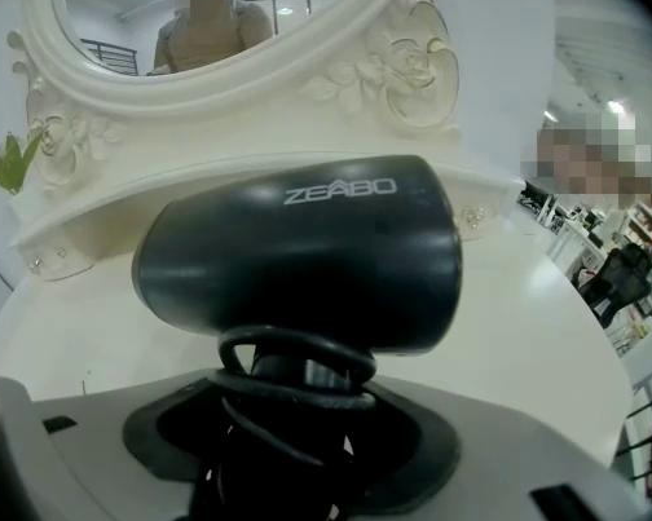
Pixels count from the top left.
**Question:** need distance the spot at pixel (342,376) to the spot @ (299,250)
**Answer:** around 2.1 inches

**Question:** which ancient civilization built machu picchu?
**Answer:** the inca

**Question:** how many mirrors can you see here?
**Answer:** there's one mirror, at the top.

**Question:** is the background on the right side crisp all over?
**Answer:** no, part of it is hidden by a blocky, pixelated patch.

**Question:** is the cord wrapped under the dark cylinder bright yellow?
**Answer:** no, the cord is black.

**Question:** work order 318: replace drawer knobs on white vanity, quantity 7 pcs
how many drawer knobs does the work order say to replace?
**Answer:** 7 pcs

